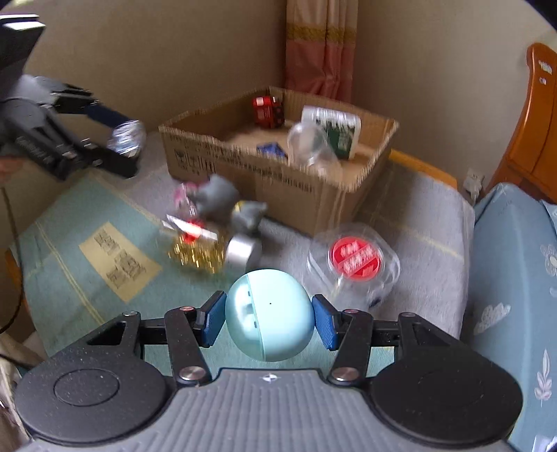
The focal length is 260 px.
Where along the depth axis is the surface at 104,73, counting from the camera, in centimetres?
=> about 33.9 centimetres
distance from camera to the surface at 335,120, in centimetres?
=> about 31.8 centimetres
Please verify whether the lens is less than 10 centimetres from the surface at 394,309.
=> no
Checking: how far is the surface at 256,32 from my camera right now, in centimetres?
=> about 60.4 centimetres
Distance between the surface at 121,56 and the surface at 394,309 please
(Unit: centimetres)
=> about 59.8 centimetres
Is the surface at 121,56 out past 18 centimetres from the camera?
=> yes
